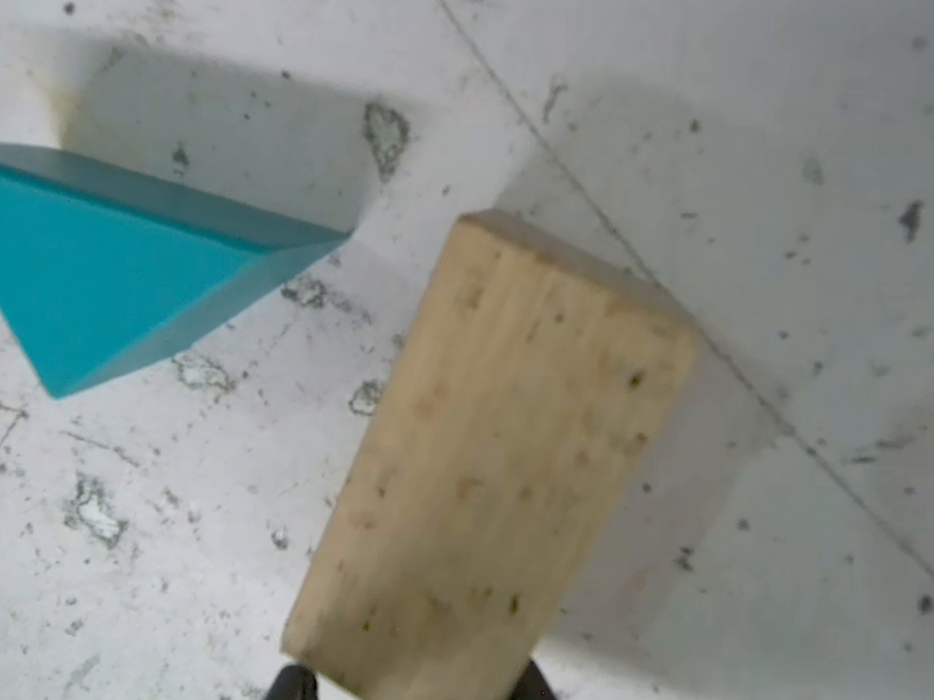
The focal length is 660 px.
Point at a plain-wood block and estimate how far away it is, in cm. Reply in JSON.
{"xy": [549, 354], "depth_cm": 7.3}
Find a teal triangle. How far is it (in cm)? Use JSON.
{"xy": [117, 260], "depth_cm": 8.5}
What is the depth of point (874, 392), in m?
0.092
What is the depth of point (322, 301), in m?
0.111
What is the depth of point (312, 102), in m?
0.105
